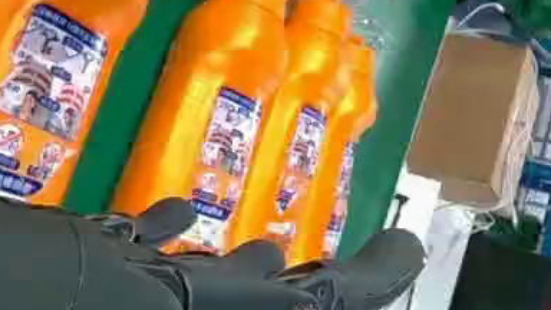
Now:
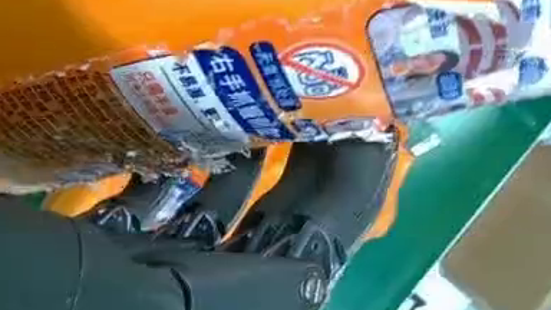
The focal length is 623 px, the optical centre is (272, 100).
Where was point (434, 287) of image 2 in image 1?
[408, 184]
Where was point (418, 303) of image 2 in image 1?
[402, 200]
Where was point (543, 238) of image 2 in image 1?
[478, 109]
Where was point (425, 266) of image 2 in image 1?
[397, 166]
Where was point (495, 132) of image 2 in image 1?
[414, 34]
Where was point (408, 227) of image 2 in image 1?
[375, 133]
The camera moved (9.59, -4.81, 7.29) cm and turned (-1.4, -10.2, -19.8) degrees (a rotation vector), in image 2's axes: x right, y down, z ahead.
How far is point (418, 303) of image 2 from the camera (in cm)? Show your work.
Same point in image 1: (402, 200)
Lens distortion: small
Corrected for the turn = (402, 200) rotated by (1.4, 10.2, 19.8) degrees = (478, 249)
Disparity in x = 478 - 418 = 60 px
Pixels from centre = 478 - 272 = 206 px
Depth = (focal length · move right - pixels from centre · move ahead) / disparity = (623 · 9.59 - 206 · 7.29) / 60 = (5974.57 - 1501.74) / 60 = 4472.83 / 60 = 74.5 cm
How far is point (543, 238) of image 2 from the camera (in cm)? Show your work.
Same point in image 1: (478, 109)
Lens distortion: small
Corrected for the turn = (478, 109) rotated by (1.4, 10.2, 19.8) degrees = (593, 189)
Disparity in x = 593 - 543 = 50 px
Pixels from centre = 593 - 272 = 321 px
Depth = (focal length · move right - pixels from centre · move ahead) / disparity = (623 · 9.59 - 321 · 7.29) / 50 = (5974.57 - 2340.09) / 50 = 3634.48 / 50 = 72.7 cm
